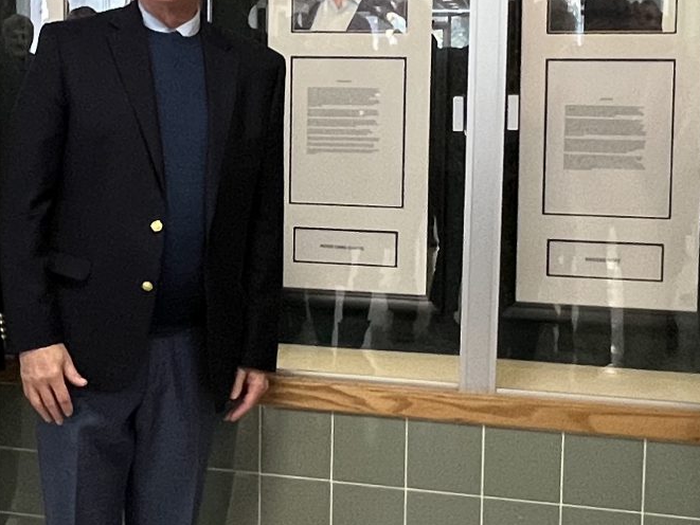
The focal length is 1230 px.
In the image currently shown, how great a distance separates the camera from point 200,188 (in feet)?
8.55

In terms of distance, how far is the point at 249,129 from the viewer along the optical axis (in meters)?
2.64

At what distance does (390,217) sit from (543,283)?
0.39 m

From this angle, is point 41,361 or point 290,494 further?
point 290,494

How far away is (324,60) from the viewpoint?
306 centimetres

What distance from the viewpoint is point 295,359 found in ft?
10.4

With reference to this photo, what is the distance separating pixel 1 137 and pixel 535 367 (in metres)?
1.46

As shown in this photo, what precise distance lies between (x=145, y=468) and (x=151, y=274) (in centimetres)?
46

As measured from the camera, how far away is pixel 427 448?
3.07 m

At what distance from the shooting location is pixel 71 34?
2533 millimetres

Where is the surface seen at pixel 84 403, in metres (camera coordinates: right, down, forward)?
(-0.57, 0.30, 2.61)

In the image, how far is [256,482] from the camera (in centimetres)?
311

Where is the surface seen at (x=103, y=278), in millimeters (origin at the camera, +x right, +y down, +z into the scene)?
(-512, 37, 2532)

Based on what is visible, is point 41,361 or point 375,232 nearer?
point 41,361

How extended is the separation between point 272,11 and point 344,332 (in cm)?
83

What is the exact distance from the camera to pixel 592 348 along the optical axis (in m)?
3.17

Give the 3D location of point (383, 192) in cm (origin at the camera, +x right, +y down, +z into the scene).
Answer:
(8, -18, 311)

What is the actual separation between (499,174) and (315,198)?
0.46 meters

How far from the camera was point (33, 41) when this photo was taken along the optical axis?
311 centimetres

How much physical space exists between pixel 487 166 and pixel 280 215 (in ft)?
1.77

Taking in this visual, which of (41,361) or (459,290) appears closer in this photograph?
(41,361)
